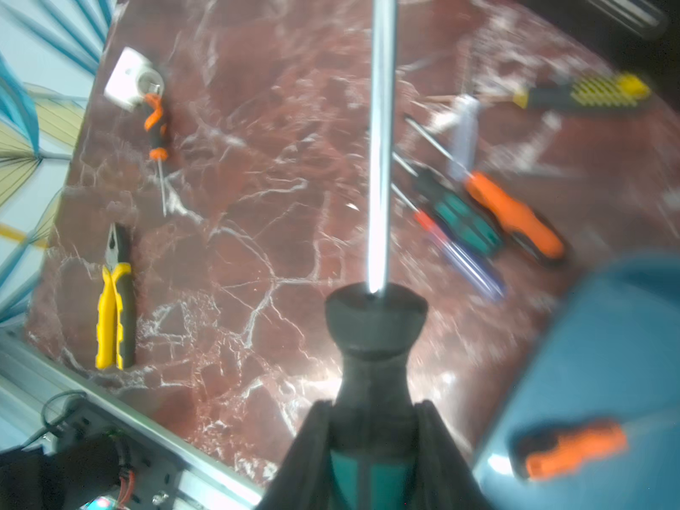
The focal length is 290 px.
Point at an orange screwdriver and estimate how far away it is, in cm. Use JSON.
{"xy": [526, 227], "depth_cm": 23.4}
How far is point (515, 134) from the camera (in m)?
0.271
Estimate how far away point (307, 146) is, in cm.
33.2
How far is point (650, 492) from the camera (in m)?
0.216
